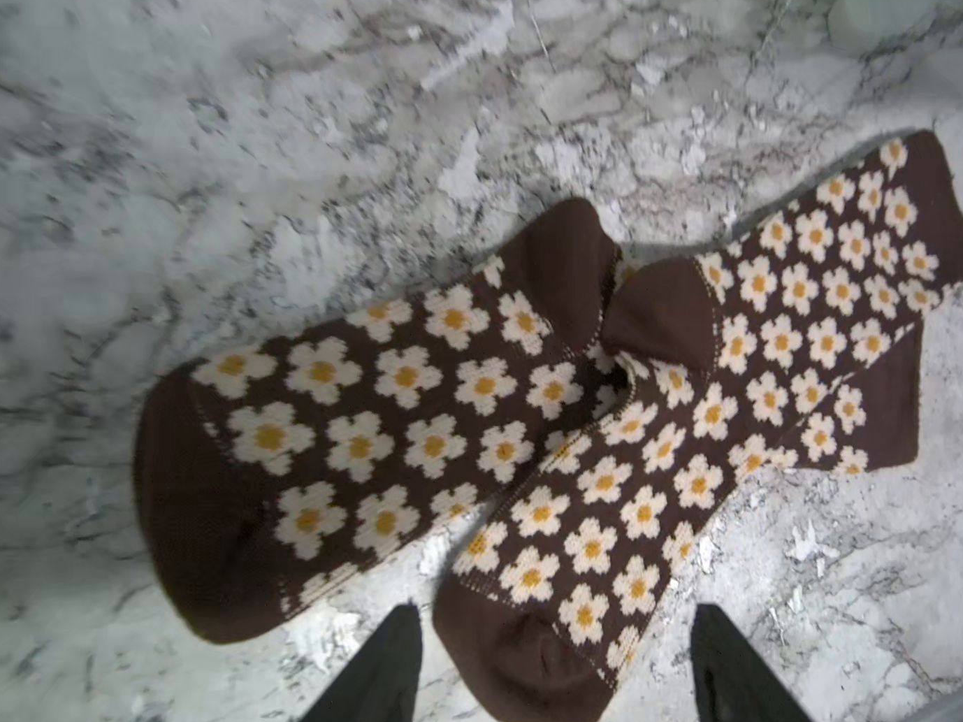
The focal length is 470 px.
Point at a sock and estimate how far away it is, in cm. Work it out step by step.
Position in the image: (750, 335)
Edge pixels: (444, 643), (958, 210)
Size in the image = √((958 - 444)² + (643 - 210)²) = 672 px
Physical size ≈ 30.1 cm
Distance = focal length · physical size / size in the image = 470 · 30.1 / 672 = 21.1 cm
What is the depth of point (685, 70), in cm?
19.8
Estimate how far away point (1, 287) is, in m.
0.134
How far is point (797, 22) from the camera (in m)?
0.215
